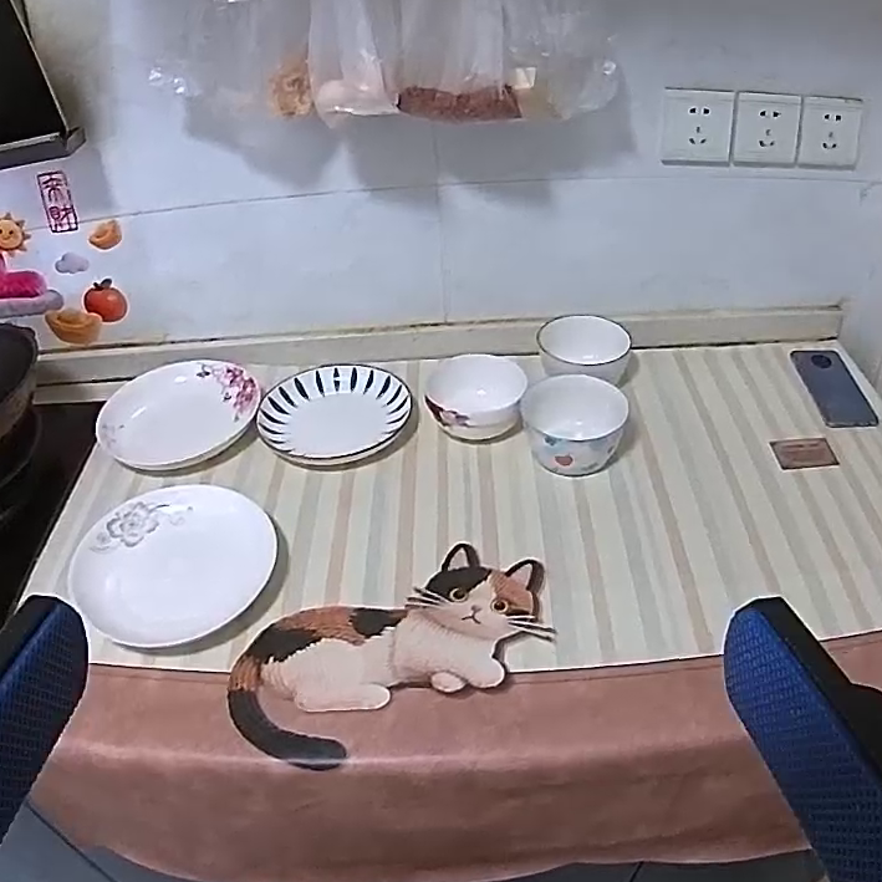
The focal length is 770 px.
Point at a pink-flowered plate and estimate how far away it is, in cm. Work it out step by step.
Location: (177, 417)
Opposite edges: (100, 443), (263, 389)
Span in pixels = √((263 - 100)² + (443 - 389)²) = 172 px
Actual span ≈ 22.8 cm
Depth = focal length · actual span / span in pixels = 770 · 22.8 / 172 = 102.1 cm
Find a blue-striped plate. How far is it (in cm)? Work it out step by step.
Location: (332, 417)
Opposite edges: (255, 422), (413, 410)
Span in pixels = √((413 - 255)² + (422 - 410)²) = 158 px
Actual span ≈ 19.6 cm
Depth = focal length · actual span / span in pixels = 770 · 19.6 / 158 = 95.5 cm
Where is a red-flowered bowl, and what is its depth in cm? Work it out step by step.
Location: (475, 398)
Opposite edges: (423, 399), (521, 399)
Span in pixels = 521 - 423 = 98 px
Actual span ≈ 11.6 cm
Depth = focal length · actual span / span in pixels = 770 · 11.6 / 98 = 91.1 cm
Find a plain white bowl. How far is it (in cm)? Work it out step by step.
Location: (585, 346)
Opposite edges: (537, 340), (630, 353)
Span in pixels = √((630 - 537)² + (353 - 340)²) = 94 px
Actual span ≈ 11.9 cm
Depth = focal length · actual span / span in pixels = 770 · 11.9 / 94 = 97.5 cm
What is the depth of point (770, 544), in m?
0.726
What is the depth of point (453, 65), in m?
0.749
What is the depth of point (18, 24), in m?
0.662
